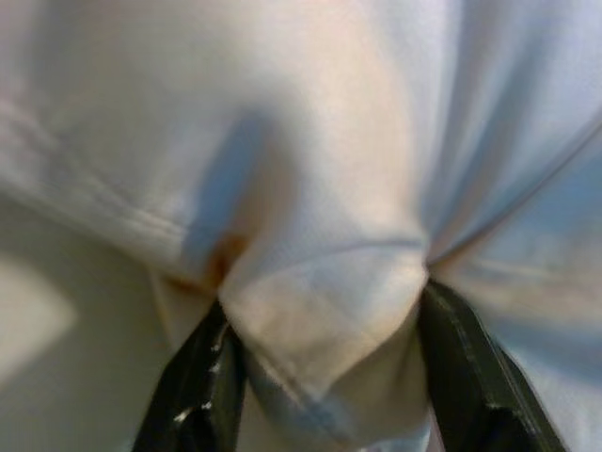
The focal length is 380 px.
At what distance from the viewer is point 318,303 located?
3.01 inches

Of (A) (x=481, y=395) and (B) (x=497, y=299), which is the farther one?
(B) (x=497, y=299)

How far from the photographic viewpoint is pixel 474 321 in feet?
0.26

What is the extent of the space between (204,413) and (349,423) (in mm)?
31

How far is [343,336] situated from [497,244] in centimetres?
4.7

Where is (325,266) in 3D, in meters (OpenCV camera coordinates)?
(0.005, 0.008, 0.076)

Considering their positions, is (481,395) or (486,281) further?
(486,281)

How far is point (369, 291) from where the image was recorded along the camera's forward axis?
0.08 m

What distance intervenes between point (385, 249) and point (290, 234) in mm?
22

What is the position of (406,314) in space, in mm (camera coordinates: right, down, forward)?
(23, 20, 85)

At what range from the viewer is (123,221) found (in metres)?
0.07

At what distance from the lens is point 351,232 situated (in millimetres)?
76

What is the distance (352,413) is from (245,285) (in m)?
0.04

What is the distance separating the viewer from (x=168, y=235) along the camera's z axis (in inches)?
2.94

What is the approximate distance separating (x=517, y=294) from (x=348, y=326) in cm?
4.8

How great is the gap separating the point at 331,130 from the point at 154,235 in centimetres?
3.8

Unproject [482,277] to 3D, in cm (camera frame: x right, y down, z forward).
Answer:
(4.6, 1.3, 9.7)

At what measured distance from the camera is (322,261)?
76 millimetres

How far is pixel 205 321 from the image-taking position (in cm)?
7.6

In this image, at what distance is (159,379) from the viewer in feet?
0.23
